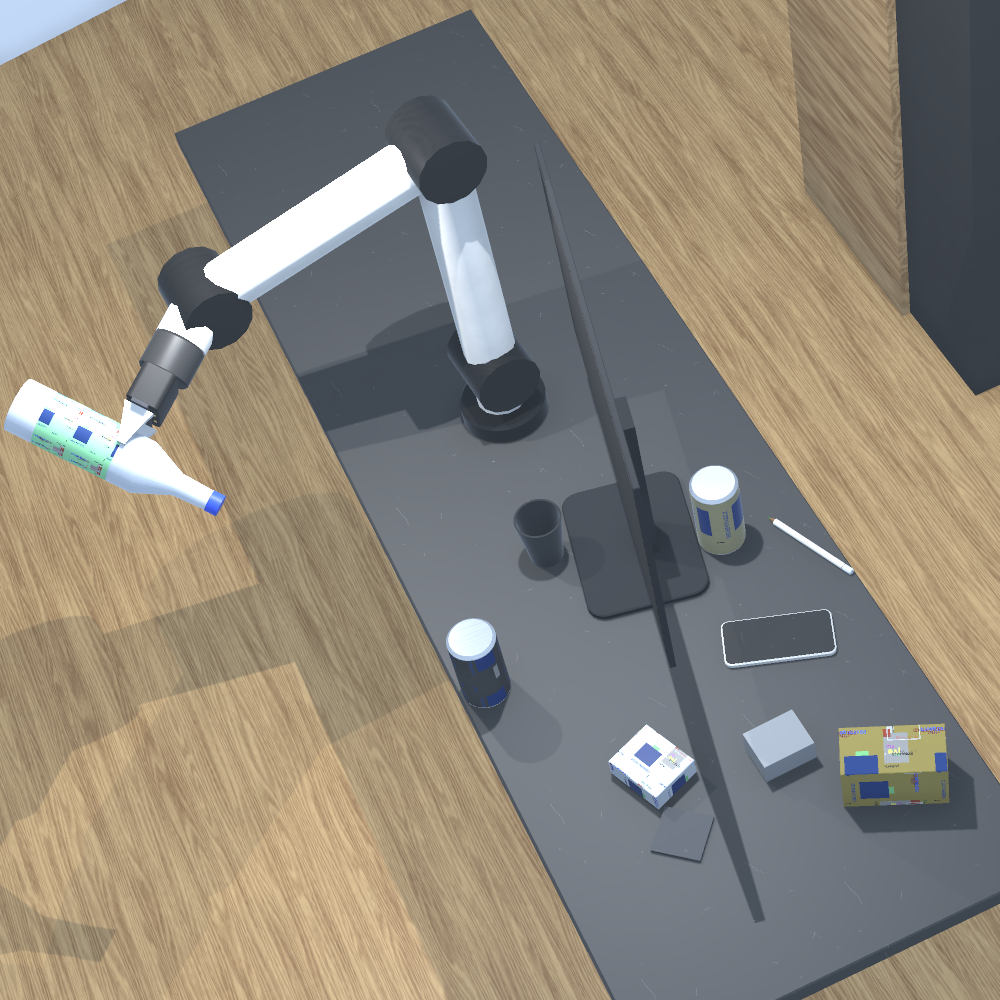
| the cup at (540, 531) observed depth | 3.17 metres. |
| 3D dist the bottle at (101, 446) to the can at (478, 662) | 0.57 metres. |
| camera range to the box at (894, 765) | 2.79 metres. |
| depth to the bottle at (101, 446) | 3.00 metres. |
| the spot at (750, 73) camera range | 4.71 metres. |
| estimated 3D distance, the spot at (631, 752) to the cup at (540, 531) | 0.39 metres. |
